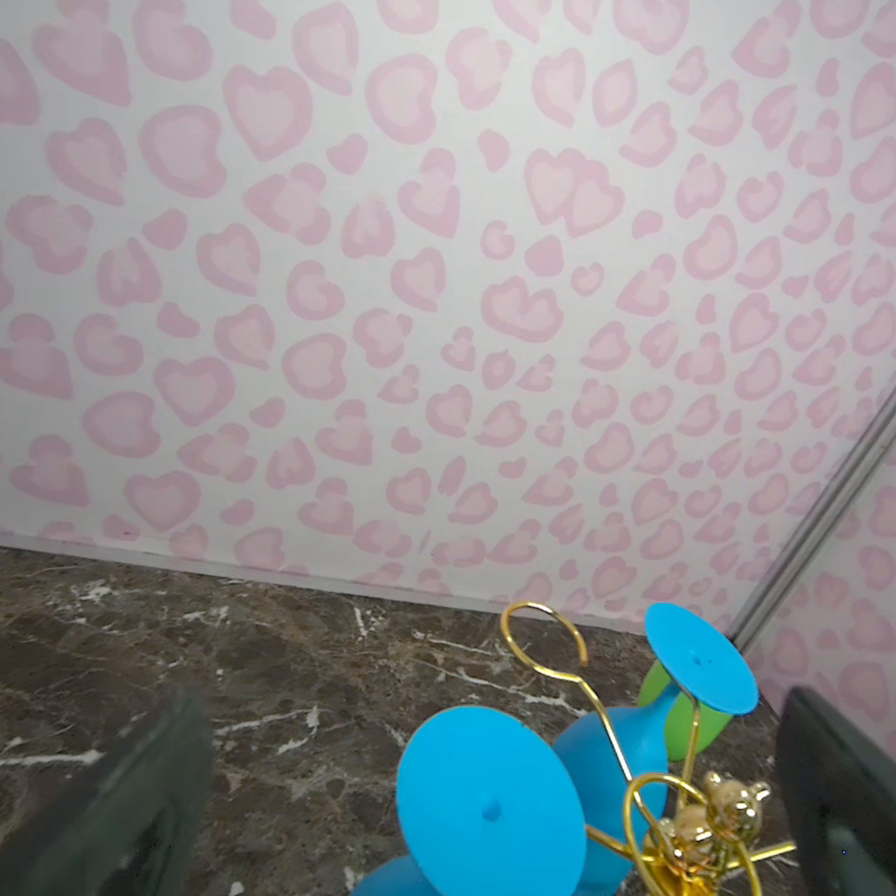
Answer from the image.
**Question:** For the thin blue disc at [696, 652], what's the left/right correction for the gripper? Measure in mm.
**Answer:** 133 right

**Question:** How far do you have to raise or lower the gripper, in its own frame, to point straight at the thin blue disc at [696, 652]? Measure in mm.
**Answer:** 218 down

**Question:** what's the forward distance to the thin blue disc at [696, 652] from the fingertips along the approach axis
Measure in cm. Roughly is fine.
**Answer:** 20

